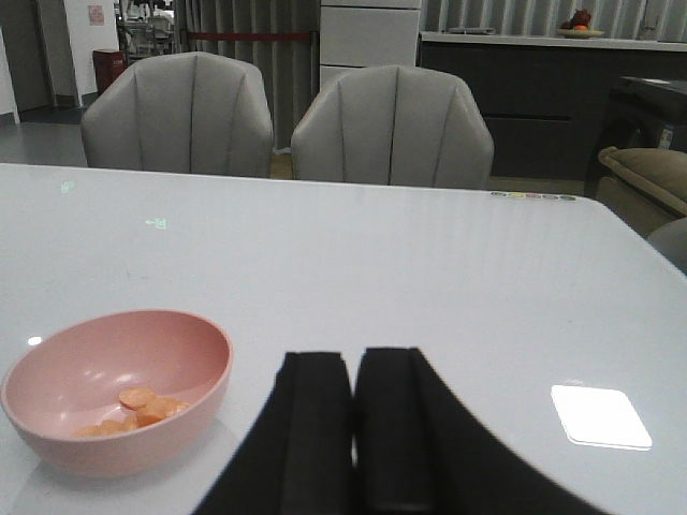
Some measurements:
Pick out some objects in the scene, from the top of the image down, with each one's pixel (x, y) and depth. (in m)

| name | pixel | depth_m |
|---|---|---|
| fruit plate | [571, 33] | 2.571 |
| gray upholstered chair | [187, 113] | 1.303 |
| gray upholstered chair | [390, 124] | 1.254 |
| pink bowl | [74, 379] | 0.371 |
| orange carrot slice | [134, 398] | 0.376 |
| orange carrot slice | [155, 411] | 0.360 |
| white square | [587, 415] | 0.391 |
| orange carrot slice | [130, 422] | 0.356 |
| orange carrot slice | [108, 427] | 0.352 |
| orange carrot slice | [90, 430] | 0.344 |

